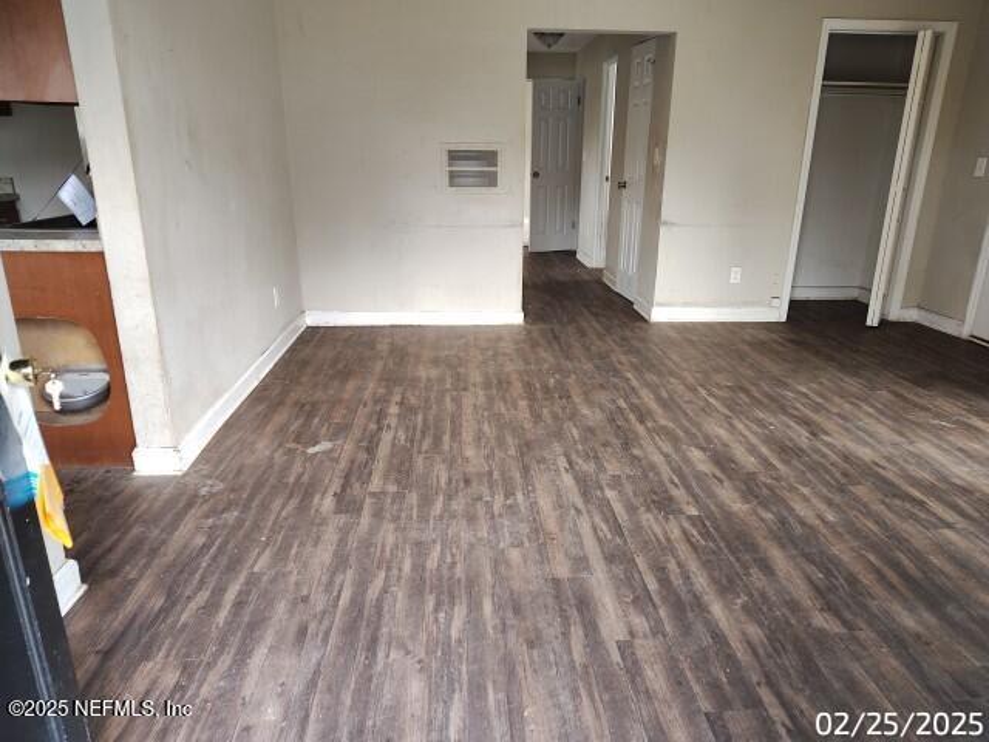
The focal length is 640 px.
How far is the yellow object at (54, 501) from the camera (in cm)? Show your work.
Edge pixels: (47, 463), (65, 549)
Physical size ≈ 16.2 cm
Size in the image = sqrt((65 - 47)^2 + (549 - 463)^2) = 88 px
Depth = focal length * physical size / size in the image = 640 * 16.2 / 88 = 117.8 cm
